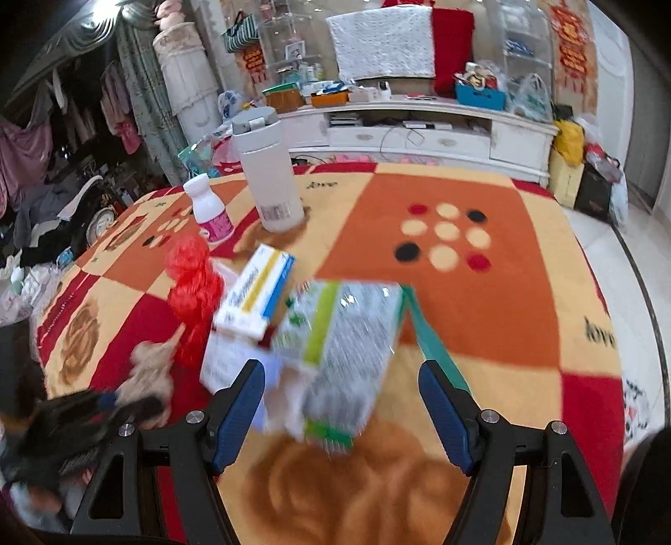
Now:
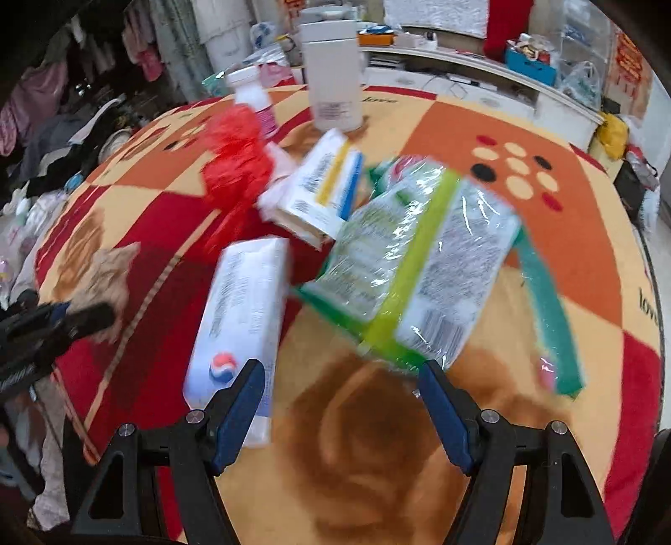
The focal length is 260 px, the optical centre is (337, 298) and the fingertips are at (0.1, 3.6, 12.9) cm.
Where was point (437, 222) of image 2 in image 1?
[325, 327]
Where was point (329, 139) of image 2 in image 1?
[259, 254]
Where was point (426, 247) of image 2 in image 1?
[320, 347]
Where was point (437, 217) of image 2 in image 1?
[324, 323]
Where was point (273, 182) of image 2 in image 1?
[222, 300]
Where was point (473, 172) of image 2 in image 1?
[395, 255]
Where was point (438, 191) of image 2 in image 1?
[322, 305]
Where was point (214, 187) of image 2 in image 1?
[179, 311]
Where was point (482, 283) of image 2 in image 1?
[373, 367]
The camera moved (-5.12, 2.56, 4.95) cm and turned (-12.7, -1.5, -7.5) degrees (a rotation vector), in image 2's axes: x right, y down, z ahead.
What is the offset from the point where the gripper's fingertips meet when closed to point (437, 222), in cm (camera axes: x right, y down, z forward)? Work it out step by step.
Match in image 1: (325, 327)
Lens distortion: too large to triangulate
Depth ≈ 13.1 cm
Right of the camera ≈ 5.5 cm
Down from the camera ≈ -4.2 cm
From the fingertips = (right, down, depth) − fingertips = (5.5, -4.2, 13.1) − (0.1, 3.6, 12.9) = (5.4, -7.8, 0.2) cm
Would closing now pinch that exact spot? no
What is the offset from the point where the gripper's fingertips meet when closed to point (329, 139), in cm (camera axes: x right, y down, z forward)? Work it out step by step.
Match in image 1: (259, 254)
Lens distortion: large, but it mostly cancels out here
Corrected for the turn = (259, 254) rotated by (12.7, 1.5, 7.5) degrees = (272, 182)
Disparity in x = 272 − 329 = -57 px
Pixels from centre = 272 − 337 = -65 px
Depth = (focal length × move right − pixels from centre × move ahead) / disparity = (260 × (-5.12) − (-65) × 4.95) / (-57) = (-1331.2 − (-321.75)) / (-57) = -1009.45 / (-57) = 17.7 cm
Right of the camera ≈ -0.6 cm
Down from the camera ≈ -12.5 cm
From the fingertips = (right, down, depth) − fingertips = (-0.6, -12.5, 17.7) − (0.1, 3.6, 12.9) = (-0.7, -16.1, 4.8) cm
Would closing now pinch that exact spot? no
